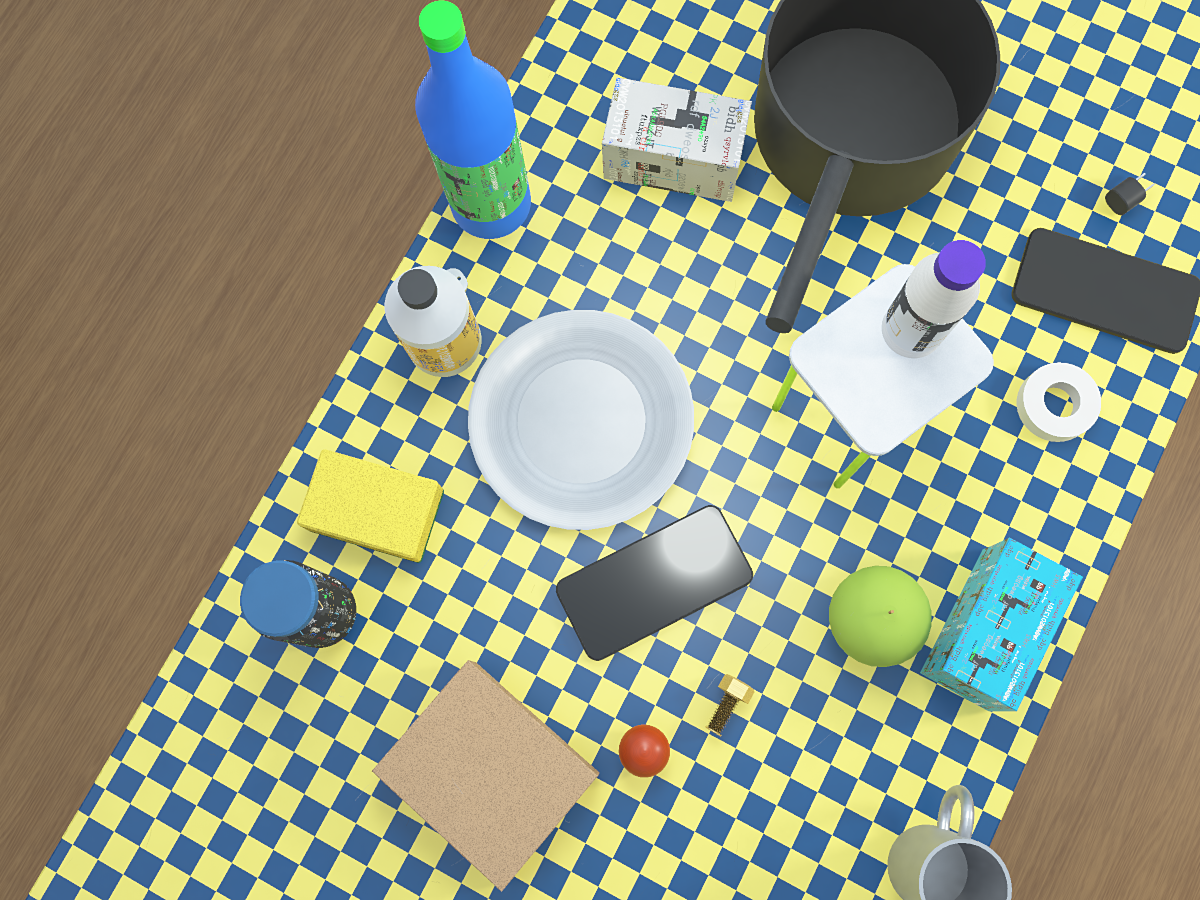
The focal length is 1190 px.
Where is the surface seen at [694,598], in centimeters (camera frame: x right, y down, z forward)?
(8.1, 12.8, 102.6)

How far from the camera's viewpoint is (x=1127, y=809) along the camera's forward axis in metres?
1.608

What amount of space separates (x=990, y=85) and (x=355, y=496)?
64.7 cm

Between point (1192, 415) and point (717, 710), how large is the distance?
3.539 ft

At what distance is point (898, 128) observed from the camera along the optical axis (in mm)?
1118

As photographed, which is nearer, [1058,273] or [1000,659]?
[1000,659]

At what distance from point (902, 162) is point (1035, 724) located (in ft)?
1.591

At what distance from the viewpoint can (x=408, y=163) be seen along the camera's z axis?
1.835 m

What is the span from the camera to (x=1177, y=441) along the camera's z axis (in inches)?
67.42

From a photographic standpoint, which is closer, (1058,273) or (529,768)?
(529,768)

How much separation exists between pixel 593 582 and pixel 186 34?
4.361 feet

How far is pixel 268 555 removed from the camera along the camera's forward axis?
3.451ft

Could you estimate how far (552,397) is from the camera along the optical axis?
1071 mm

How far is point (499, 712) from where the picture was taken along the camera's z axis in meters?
0.967

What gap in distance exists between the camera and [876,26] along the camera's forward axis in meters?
1.134

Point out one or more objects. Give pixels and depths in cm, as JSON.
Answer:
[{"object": "ball", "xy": [644, 751], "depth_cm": 96.6}, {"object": "bottle", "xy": [934, 299], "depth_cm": 79.1}]

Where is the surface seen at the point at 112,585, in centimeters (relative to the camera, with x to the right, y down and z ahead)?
(-69.9, 19.4, 170.8)
